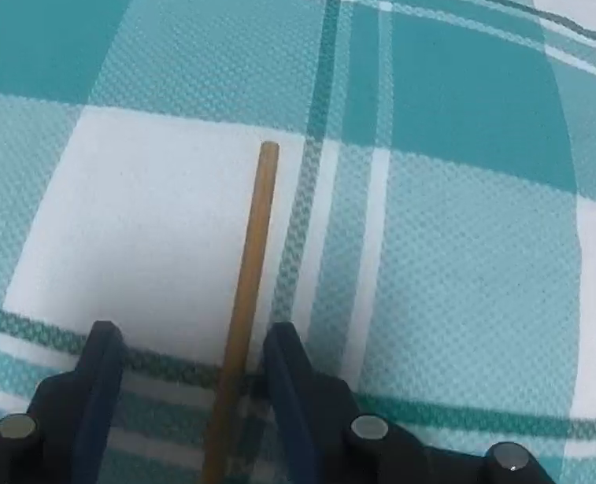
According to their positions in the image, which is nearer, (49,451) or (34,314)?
(49,451)

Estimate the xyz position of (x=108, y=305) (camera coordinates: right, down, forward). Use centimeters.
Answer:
(-5.1, 1.8, 12.4)

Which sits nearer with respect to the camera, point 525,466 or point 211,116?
point 525,466

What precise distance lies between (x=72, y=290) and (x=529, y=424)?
13.8 cm

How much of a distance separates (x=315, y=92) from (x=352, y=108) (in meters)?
0.014

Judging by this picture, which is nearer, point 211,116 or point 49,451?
point 49,451

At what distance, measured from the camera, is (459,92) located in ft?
0.531

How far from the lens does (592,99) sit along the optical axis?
17.0cm

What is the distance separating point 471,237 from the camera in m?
0.143

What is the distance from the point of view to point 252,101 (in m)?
0.152

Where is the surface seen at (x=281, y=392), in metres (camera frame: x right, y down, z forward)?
(-0.003, 0.033, 0.102)

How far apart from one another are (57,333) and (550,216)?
0.157 m

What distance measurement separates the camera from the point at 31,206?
0.132 m

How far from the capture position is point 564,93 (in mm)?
169

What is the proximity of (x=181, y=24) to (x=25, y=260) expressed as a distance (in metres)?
0.102

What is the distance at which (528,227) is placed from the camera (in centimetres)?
14.5

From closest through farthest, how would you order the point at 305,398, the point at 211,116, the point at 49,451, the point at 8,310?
the point at 49,451 → the point at 305,398 → the point at 8,310 → the point at 211,116

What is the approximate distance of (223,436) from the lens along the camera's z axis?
4.58 inches

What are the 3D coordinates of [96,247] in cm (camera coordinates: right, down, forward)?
(-5.7, 0.2, 13.0)

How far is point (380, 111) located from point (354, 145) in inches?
0.67

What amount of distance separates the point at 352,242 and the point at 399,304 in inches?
0.88

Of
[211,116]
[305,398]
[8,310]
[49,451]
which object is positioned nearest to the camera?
[49,451]

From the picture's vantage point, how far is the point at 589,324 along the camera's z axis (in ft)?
0.445
